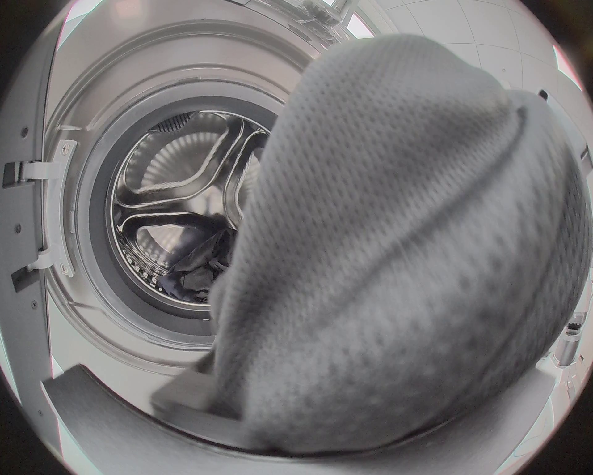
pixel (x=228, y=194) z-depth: 39.3 cm
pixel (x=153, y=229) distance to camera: 32.7 cm
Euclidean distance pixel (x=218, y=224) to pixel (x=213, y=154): 18.0 cm
